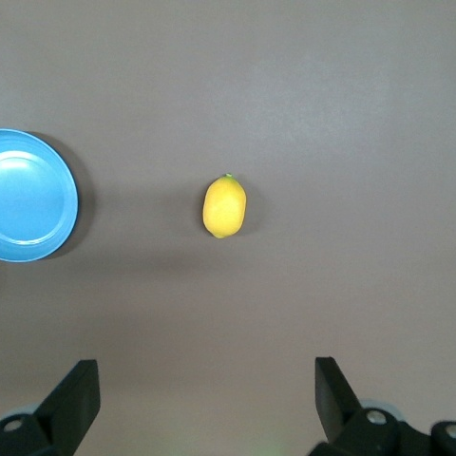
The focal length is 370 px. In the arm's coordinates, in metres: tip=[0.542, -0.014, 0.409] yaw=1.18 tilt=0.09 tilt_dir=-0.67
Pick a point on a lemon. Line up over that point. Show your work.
Lemon: at (224, 206)
Where the gripper would land: (227, 221)
Gap right in the picture ≈ -0.003 m
Gap up in the picture ≈ 0.021 m
Picture right, in the arm's axes = (cos(yaw), sin(yaw)) = (cos(1.18), sin(1.18)) = (0.381, 0.925)
Picture up, in the arm's axes = (-sin(yaw), cos(yaw)) = (-0.925, 0.381)
Move = gap right · picture right + gap up · picture up = -0.003 · (0.381, 0.925) + 0.021 · (-0.925, 0.381) = (-0.021, 0.005) m
Goal = tip + move = (0.542, -0.014) + (-0.021, 0.005) = (0.521, -0.009) m
Length of the move = √((-0.021)² + 0.005²) = 0.022 m
Lined up to begin with (within 0.02 m)? 0.022 ≥ 0.02, so no
